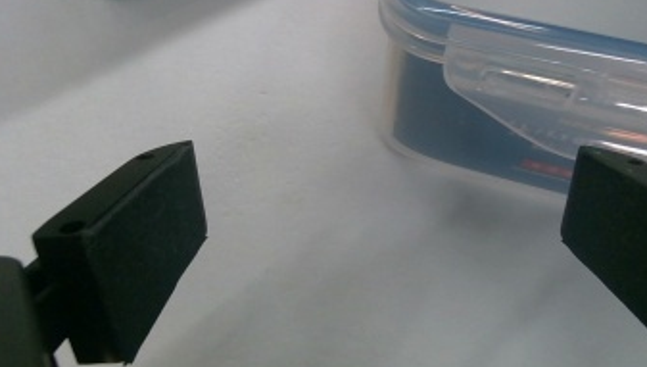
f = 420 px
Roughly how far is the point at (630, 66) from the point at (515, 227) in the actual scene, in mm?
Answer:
62 mm
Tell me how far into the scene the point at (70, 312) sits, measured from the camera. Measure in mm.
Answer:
69 mm
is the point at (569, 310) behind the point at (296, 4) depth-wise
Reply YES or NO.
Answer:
NO
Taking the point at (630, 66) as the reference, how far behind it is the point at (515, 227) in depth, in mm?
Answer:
45 mm
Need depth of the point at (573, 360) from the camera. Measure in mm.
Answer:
117 mm
